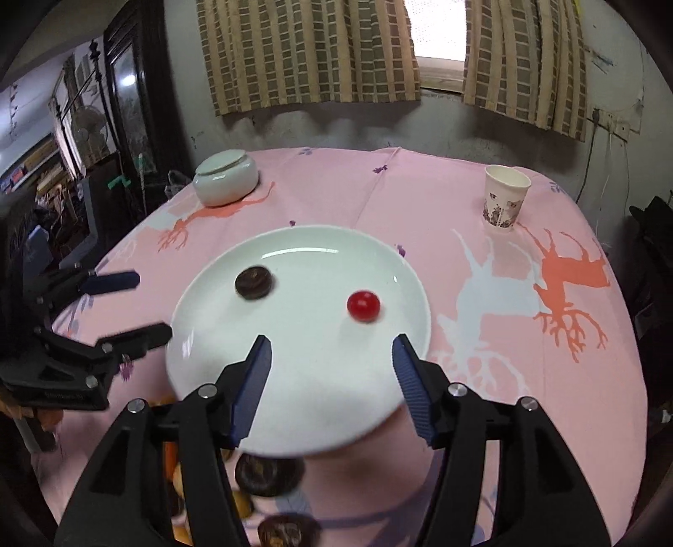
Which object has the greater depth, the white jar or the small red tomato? The white jar.
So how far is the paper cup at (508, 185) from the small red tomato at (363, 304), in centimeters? Roughly 24.5 centimetres.
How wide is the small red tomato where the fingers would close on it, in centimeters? Roughly 3.1 centimetres.
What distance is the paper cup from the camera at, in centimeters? Roughly 26.2 centimetres.
